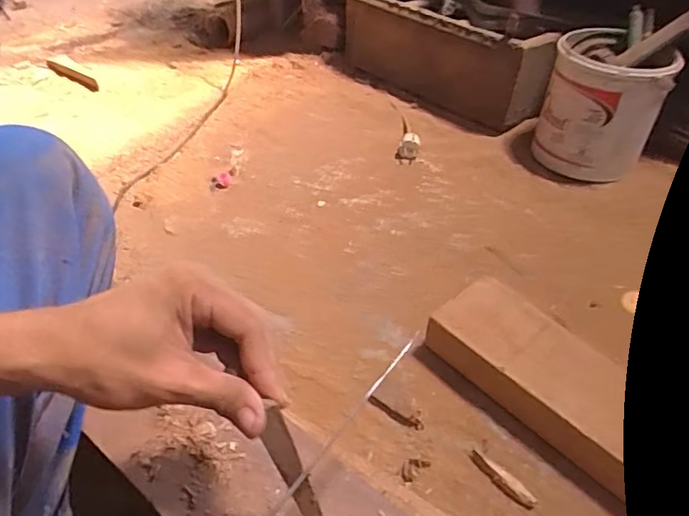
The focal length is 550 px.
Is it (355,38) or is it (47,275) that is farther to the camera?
(355,38)

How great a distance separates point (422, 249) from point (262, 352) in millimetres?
588

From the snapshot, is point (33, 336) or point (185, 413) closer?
point (33, 336)

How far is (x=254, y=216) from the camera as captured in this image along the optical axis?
0.930m

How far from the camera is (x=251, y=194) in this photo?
0.981m

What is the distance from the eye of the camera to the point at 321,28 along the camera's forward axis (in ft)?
4.534

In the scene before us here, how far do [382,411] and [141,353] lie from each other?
1.412 feet

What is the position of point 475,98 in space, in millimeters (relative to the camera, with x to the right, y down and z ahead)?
(256, -312, 1091)

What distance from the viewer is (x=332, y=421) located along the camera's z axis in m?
0.641

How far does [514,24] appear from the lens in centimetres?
99.6

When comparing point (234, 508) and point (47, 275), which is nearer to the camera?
point (47, 275)

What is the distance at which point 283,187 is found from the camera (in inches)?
38.94

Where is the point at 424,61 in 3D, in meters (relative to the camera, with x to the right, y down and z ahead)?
(0.165, -0.408, 1.158)

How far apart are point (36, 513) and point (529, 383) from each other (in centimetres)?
47.6

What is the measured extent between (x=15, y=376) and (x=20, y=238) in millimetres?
100

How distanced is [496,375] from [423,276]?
0.220m

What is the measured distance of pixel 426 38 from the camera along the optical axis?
112.4 cm

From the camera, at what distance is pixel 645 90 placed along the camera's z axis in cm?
87.3

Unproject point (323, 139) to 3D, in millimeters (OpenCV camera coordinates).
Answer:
(-41, -231, 1084)

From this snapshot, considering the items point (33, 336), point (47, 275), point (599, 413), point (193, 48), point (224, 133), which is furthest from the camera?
point (193, 48)

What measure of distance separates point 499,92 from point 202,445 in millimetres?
874

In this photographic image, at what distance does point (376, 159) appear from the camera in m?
1.019

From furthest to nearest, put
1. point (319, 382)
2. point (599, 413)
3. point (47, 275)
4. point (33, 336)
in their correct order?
point (319, 382)
point (599, 413)
point (47, 275)
point (33, 336)
